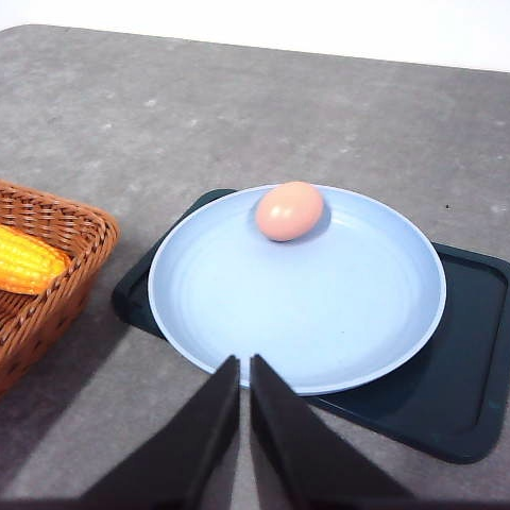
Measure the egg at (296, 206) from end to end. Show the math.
Real size ≈ 5.4 cm
Endpoints: (258, 226), (319, 195)
Size in the image = √((319 − 258)² + (226 − 195)²) = 68 px
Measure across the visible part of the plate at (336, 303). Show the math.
Real size ≈ 19.2 cm
Endpoints: (148, 287), (445, 293)
Size in the image = √((445 − 148)² + (293 − 287)²) = 297 px
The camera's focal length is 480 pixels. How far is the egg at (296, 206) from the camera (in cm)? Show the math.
Distance from the camera = focal length × real size ÷ size in the image = 480 × 5.4 ÷ 68 = 38.1 cm
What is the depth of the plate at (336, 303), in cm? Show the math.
Distance from the camera = focal length × real size ÷ size in the image = 480 × 19.2 ÷ 297 = 31.0 cm
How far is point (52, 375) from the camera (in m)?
0.32
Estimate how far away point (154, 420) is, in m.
0.29
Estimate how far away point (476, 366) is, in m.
0.29
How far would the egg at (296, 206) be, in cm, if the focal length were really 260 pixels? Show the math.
Distance from the camera = focal length × real size ÷ size in the image = 260 × 5.4 ÷ 68 = 20.6 cm
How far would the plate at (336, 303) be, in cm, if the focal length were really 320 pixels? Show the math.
Distance from the camera = focal length × real size ÷ size in the image = 320 × 19.2 ÷ 297 = 20.7 cm
